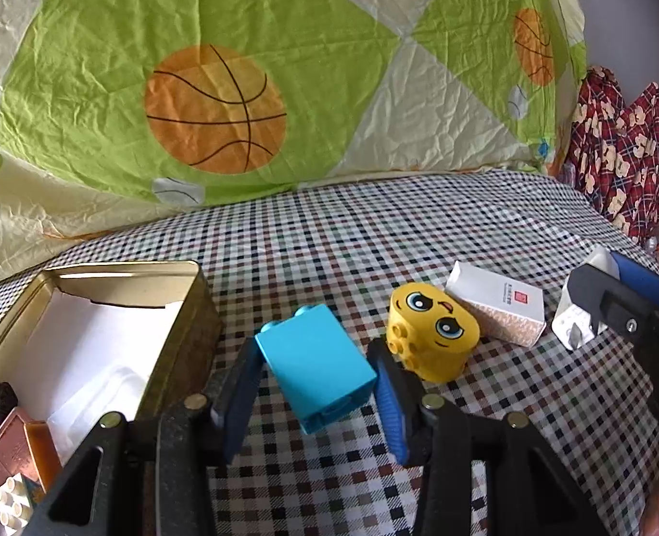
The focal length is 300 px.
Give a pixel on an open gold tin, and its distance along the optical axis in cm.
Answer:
(197,308), 16.0 cm

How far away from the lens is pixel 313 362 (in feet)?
0.329

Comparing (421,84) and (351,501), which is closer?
(351,501)

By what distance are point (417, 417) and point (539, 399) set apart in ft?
0.436

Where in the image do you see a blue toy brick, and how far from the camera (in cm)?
[317,366], 9.9 cm

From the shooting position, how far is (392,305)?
0.174 m

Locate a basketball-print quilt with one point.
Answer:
(216,111)

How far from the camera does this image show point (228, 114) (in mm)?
276

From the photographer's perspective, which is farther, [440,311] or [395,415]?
[440,311]

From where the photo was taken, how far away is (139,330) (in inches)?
7.41

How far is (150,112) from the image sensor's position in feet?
0.784

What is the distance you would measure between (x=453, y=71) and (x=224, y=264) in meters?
0.397

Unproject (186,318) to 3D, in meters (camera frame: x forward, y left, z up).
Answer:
(0.147, 0.079, -0.028)

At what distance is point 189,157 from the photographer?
28.7 cm

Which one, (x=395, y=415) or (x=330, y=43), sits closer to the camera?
(x=395, y=415)

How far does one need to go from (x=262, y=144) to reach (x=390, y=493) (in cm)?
33.8

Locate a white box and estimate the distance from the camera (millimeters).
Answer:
(498, 308), 172 millimeters

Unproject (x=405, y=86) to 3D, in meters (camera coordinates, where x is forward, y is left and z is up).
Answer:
(0.321, -0.101, 0.234)

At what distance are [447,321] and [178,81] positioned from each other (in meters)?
0.327

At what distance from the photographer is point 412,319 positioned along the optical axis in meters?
0.163

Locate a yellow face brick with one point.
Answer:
(432,334)

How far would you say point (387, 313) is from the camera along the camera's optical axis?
210 millimetres
